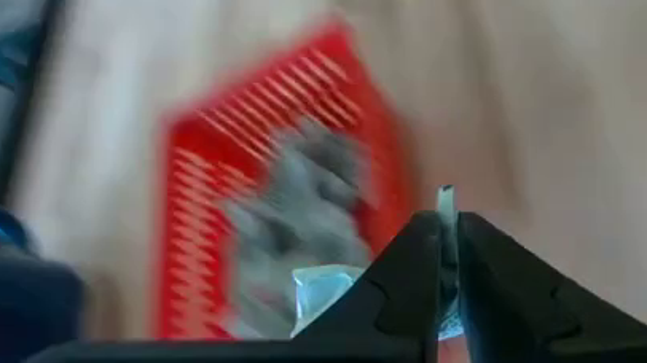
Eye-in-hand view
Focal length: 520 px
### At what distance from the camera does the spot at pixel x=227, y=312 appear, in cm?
24.2 centimetres

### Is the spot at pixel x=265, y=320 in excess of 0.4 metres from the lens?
no

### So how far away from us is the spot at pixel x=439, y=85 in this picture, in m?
0.246 metres

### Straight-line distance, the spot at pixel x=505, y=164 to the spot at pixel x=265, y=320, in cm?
12.2 centimetres

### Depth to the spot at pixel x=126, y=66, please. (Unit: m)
0.435 metres

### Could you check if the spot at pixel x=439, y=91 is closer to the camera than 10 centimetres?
no

